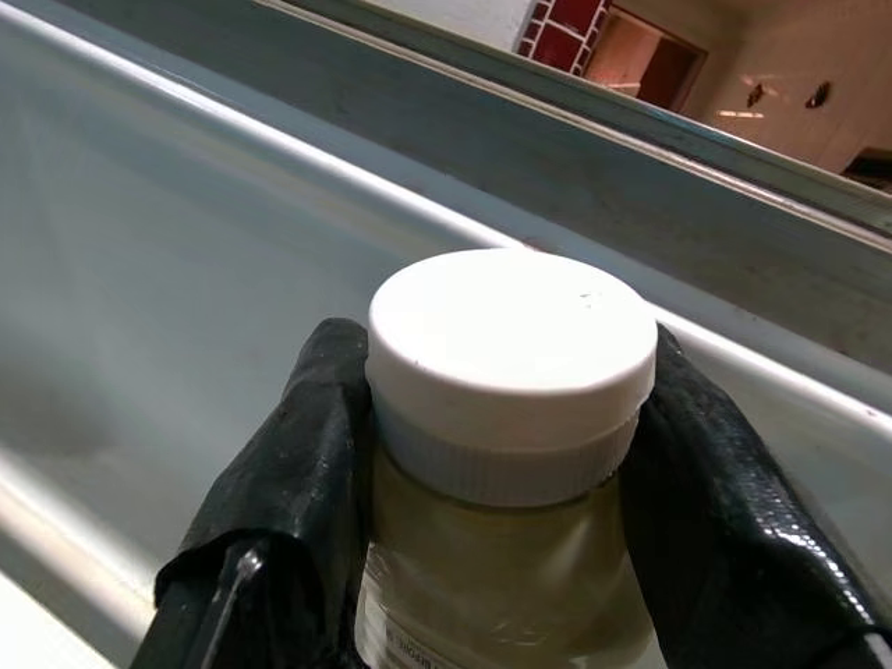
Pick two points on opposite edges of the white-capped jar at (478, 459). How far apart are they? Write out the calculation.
True span ≈ 3.1 cm
Opposite edges: (377, 457), (621, 462)
Span in pixels = sqrt((621 - 377)^2 + (462 - 457)^2) = 244 px
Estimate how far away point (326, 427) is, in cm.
6.5
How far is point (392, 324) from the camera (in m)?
0.071
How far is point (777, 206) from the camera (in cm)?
12.3
